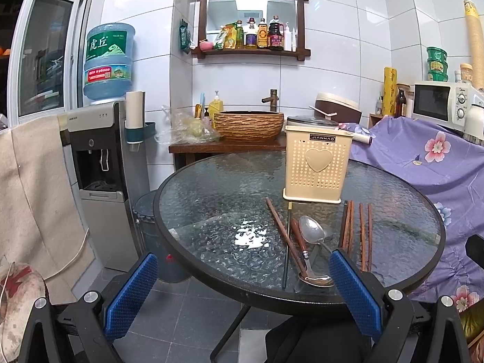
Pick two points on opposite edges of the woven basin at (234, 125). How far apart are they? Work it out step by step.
True span ≈ 15.0 cm
Edge pixels: (249, 111), (249, 141)
Span in pixels = 141 - 111 = 30 px
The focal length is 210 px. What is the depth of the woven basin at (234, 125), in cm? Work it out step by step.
Distance from the camera = focal length · true span / span in pixels = 210 · 15.0 / 30 = 105.0 cm
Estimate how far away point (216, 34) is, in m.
1.154
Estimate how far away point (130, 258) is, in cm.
102.1
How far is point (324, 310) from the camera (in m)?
0.211
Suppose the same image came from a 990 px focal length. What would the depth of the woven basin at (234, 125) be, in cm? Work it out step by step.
Distance from the camera = focal length · true span / span in pixels = 990 · 15.0 / 30 = 495.0 cm
